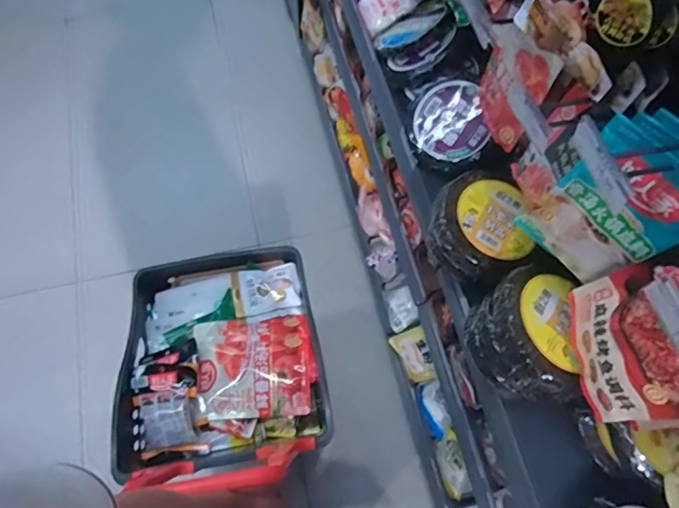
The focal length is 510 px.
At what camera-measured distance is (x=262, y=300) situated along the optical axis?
1.151 m

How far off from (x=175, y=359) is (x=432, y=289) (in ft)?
1.969

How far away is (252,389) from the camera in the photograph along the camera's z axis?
3.364 feet

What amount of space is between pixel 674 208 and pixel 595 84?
0.168 m

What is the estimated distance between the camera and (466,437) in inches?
46.19

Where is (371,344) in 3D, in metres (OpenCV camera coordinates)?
(0.101, 0.283, 1.587)

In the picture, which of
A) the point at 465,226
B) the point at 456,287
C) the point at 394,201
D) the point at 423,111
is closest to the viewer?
the point at 465,226

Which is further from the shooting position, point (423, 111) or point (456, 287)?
point (423, 111)

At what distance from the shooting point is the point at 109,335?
5.709 feet

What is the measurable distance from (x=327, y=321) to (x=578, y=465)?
2.909 feet

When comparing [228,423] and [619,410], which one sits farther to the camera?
[228,423]

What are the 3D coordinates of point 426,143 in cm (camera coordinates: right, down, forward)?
(18.7, -24.0, 109.7)

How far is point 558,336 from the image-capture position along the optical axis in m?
0.750

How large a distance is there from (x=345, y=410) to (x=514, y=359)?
2.614 ft

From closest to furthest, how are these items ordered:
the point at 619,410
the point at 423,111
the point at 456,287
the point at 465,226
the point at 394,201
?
the point at 619,410 < the point at 465,226 < the point at 456,287 < the point at 423,111 < the point at 394,201

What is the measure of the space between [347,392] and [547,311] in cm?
82.4

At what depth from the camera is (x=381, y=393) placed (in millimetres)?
1473

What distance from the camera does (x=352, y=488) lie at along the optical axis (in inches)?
56.10

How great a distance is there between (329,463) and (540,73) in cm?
113.3

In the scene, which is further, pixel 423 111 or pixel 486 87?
pixel 423 111

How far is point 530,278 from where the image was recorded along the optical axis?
2.638 ft

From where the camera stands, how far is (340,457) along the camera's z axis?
1.441 m

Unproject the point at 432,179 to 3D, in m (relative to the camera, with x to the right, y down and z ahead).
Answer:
(0.197, -0.160, 1.082)
